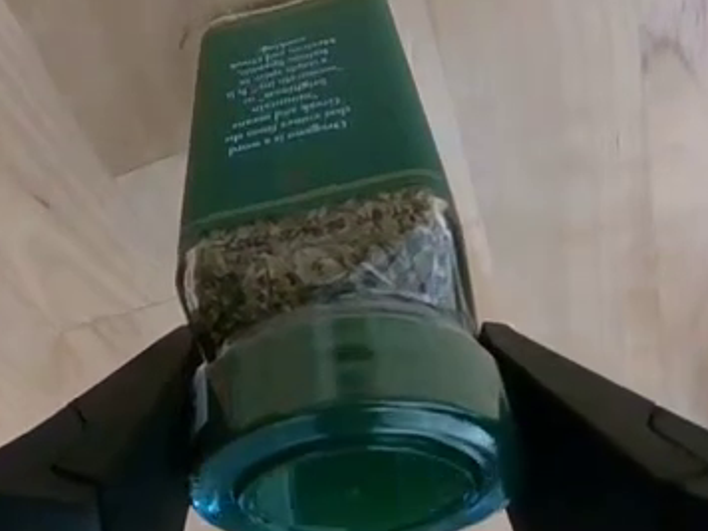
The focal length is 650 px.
depth to the green lid near (368,478) ... 80 millimeters
lens-to-point (655,46) distance ... 166 millimeters
estimated depth of point (452,376) ... 77 millimeters
camera range to point (498,203) ... 191 millimeters
point (392,502) z-depth ... 84 millimeters
point (530,6) depth value ... 156 millimeters
point (54,16) camera depth ... 145 millimeters
point (460,203) distance to camera ... 189 millimeters
